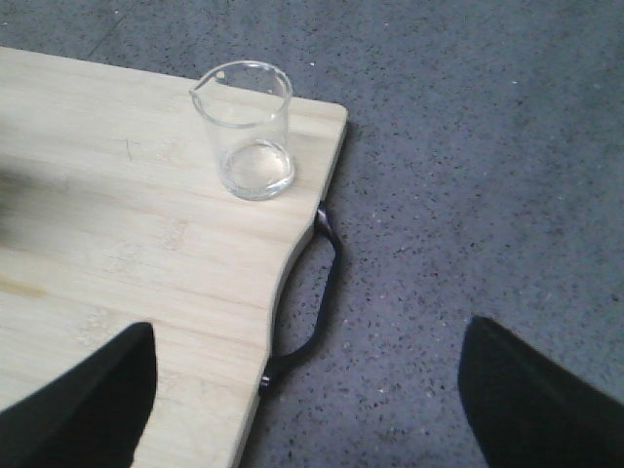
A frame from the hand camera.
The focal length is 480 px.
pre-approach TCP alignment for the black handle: 1.7 cm to the left, then 6.7 cm down
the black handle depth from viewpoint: 22.0 cm
